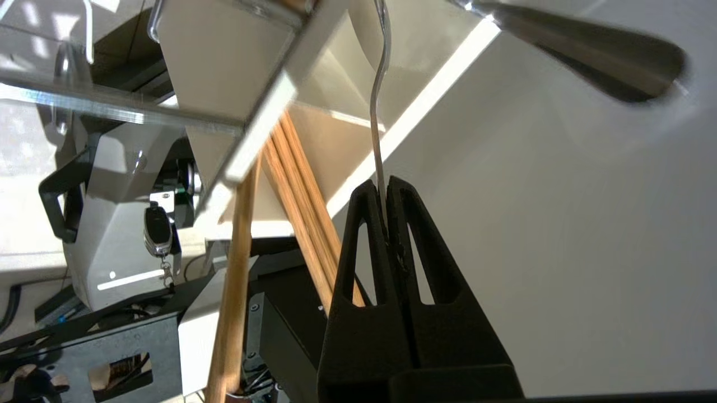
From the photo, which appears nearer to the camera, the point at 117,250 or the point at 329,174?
the point at 329,174

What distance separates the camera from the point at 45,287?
99.4 cm

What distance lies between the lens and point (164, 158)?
1.786ft

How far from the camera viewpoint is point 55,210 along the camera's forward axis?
566mm

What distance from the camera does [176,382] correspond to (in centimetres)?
42.9

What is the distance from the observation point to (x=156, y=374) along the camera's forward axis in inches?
16.11

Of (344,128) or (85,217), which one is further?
(85,217)

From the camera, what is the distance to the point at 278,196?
0.20 metres

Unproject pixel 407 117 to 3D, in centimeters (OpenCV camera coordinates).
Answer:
(2.4, -4.4, 18.0)

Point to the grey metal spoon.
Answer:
(373,113)

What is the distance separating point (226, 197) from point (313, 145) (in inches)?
2.66

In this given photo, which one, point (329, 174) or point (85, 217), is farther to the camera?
point (85, 217)

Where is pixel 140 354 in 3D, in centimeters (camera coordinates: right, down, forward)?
(-23.2, 15.8, 38.5)

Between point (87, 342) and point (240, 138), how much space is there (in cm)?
32.9

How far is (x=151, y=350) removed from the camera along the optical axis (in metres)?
0.39

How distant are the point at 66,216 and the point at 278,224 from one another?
0.58m

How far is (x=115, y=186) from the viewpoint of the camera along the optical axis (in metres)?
0.56

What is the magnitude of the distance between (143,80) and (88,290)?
449 mm
